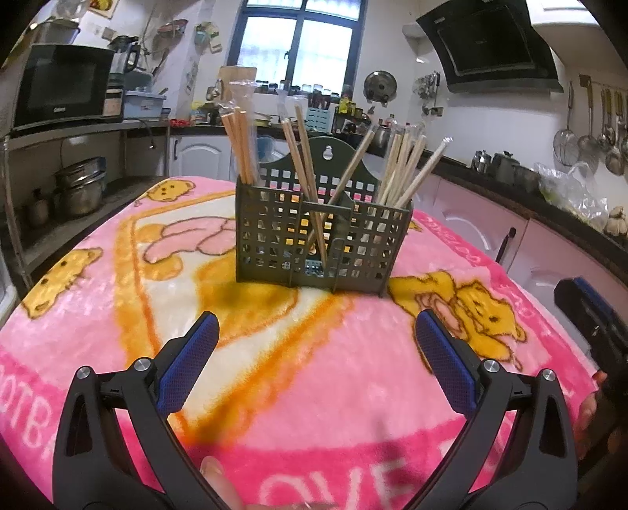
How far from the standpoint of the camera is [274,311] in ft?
0.735

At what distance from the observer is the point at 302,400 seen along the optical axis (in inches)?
5.68

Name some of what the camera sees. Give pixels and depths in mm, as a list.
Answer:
- green utensil caddy (322, 243): 253 mm
- pink blanket (322, 377): 165 mm

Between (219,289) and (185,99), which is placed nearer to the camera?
(219,289)

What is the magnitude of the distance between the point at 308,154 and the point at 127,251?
273 millimetres

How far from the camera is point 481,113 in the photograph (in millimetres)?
1008

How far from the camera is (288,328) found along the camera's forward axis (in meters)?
0.207

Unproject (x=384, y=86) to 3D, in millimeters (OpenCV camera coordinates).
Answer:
(604, -1400, 1662)

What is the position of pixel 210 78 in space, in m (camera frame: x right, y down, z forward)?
(-0.864, -1.430, 1.506)

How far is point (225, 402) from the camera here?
0.131m

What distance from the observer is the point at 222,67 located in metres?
1.462

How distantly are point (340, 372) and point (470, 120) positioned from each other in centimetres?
162.0

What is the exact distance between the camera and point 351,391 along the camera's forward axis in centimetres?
15.6

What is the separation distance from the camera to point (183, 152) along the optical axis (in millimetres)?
1279

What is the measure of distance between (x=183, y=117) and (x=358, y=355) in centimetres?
204.4

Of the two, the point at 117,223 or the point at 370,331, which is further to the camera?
the point at 117,223

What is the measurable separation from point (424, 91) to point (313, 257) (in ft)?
6.624
